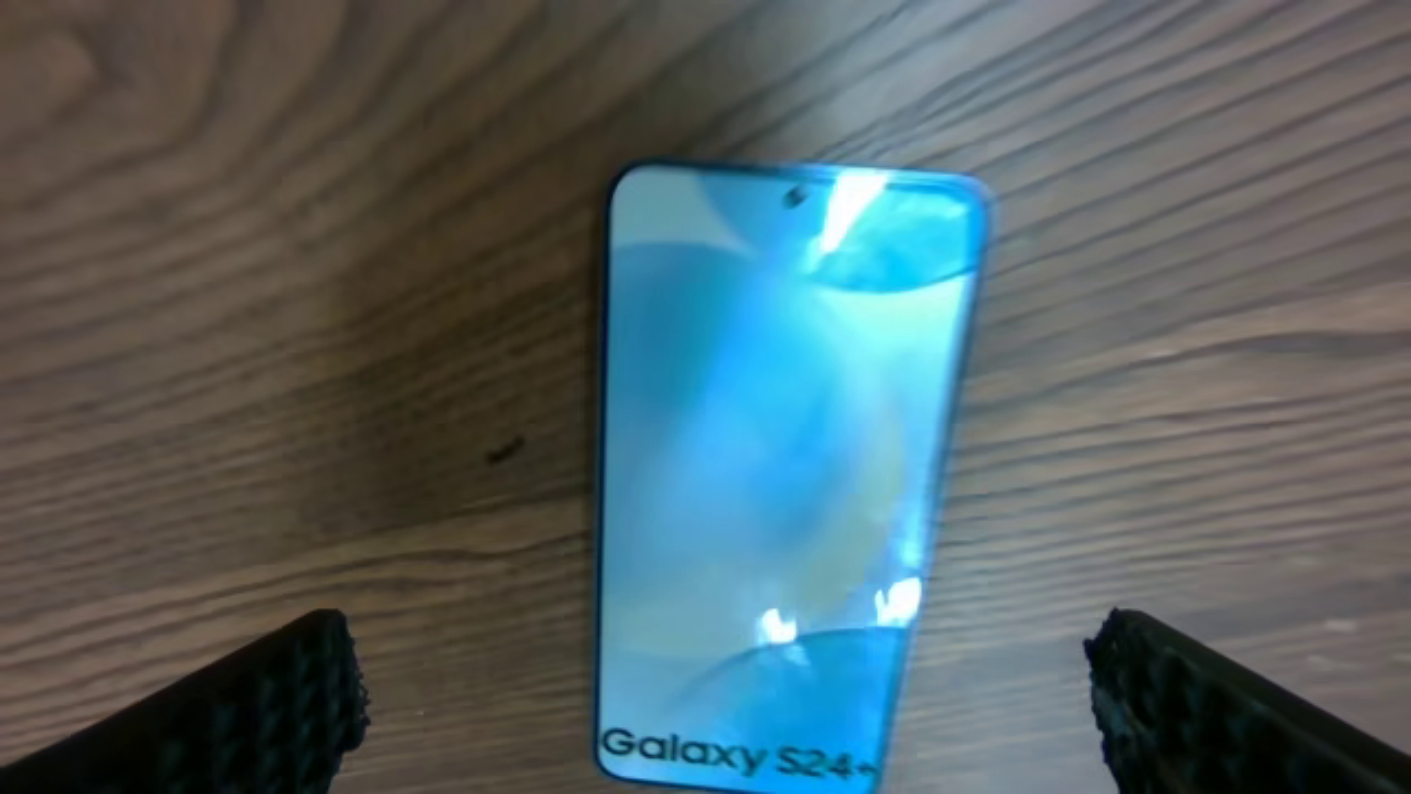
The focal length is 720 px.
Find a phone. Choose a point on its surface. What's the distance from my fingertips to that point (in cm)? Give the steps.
Where the fingertips would meet: pixel (700, 651), depth ~ 9.5 cm
Phone: pixel (790, 285), depth ~ 14.2 cm
Forward = object depth - fingertip depth = 14.2 - 9.5 = 4.7 cm
Right of the fingertips ~ 1.7 cm
Down from the fingertips ~ -5.6 cm
Distance = sqrt(forward**2 + right**2 + down**2) = sqrt(4.7**2 + 1.7**2 + (-5.6)**2) = 7.5 cm
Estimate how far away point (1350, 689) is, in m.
0.18
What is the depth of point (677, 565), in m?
0.17
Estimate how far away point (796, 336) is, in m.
0.14
